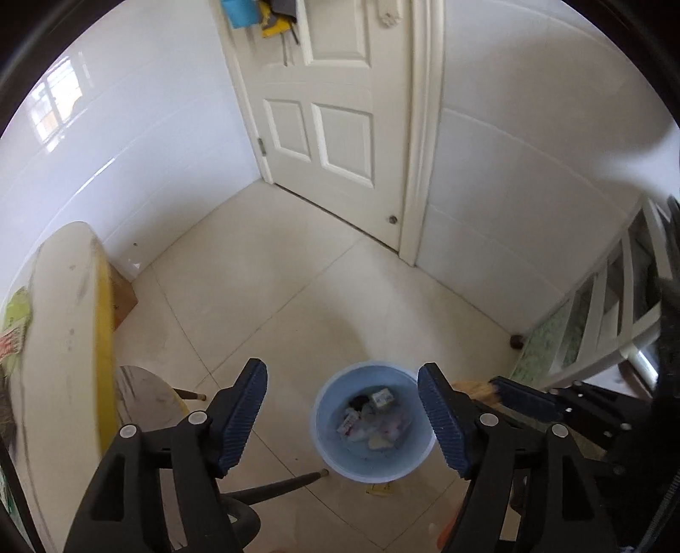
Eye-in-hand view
farther from camera: the spot at (x=321, y=337) or the spot at (x=375, y=155)?
[A] the spot at (x=321, y=337)
[B] the spot at (x=375, y=155)
-> [A]
How much further from the camera does the spot at (x=204, y=184) appear to be than the spot at (x=525, y=191)?
[A] 0.136 m
[B] 0.290 m
[C] 0.623 m
-> [C]
How far apart, point to point, are the spot at (x=208, y=234) and the spot at (x=525, y=191)?
[A] 1.193 m
[B] 0.829 m
-> [A]
Would you say the spot at (x=401, y=420) lies more than 0.29 m from where the camera is?
[A] No
[B] Yes
-> [B]
Find the depth of the spot at (x=208, y=234).
[A] 3.377 m
[B] 1.084 m
[C] 0.614 m
[D] 1.914 m
-> [B]
